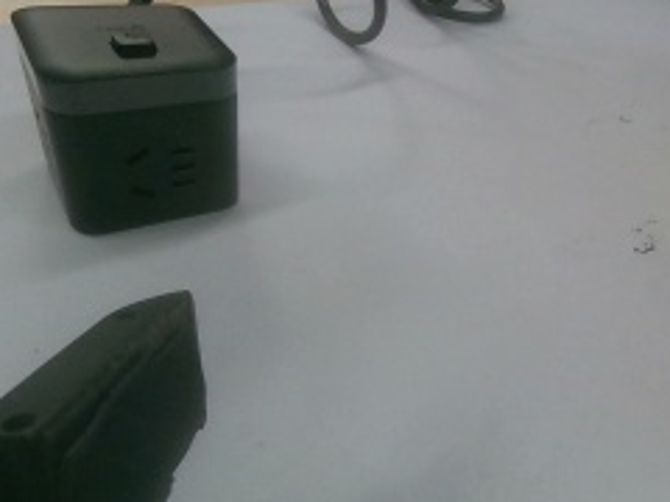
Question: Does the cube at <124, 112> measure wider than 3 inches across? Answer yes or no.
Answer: no

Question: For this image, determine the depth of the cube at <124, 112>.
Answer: Close to 0.185 meters.

